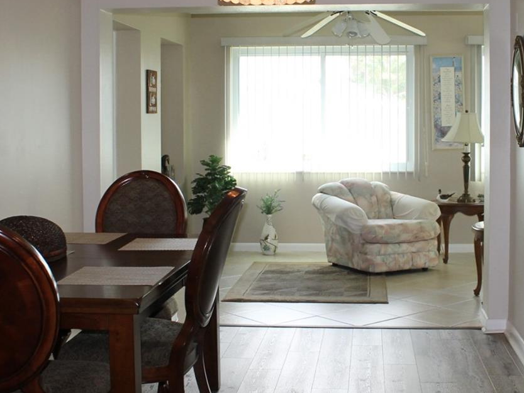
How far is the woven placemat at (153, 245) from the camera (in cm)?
322.1
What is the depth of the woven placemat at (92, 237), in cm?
339.5
